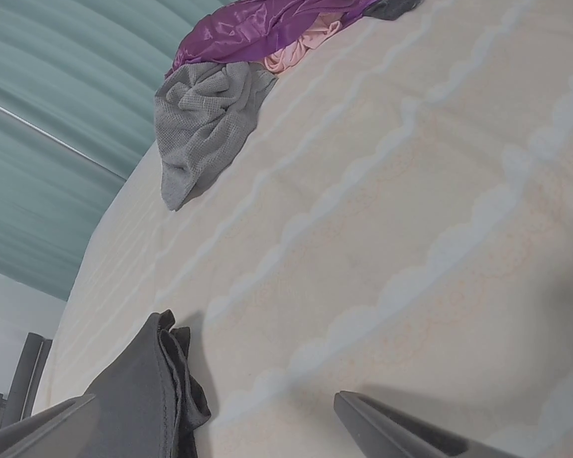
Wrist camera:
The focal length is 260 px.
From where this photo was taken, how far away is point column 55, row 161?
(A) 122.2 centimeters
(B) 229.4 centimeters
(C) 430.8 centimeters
A

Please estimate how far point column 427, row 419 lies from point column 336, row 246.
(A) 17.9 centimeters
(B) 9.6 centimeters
B

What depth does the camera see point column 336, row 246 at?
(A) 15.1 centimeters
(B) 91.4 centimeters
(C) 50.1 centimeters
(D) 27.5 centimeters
A

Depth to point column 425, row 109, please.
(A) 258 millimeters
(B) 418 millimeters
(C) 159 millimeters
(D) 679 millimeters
C

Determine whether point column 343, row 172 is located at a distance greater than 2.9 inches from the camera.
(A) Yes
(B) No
A

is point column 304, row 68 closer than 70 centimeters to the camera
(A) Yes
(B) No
A

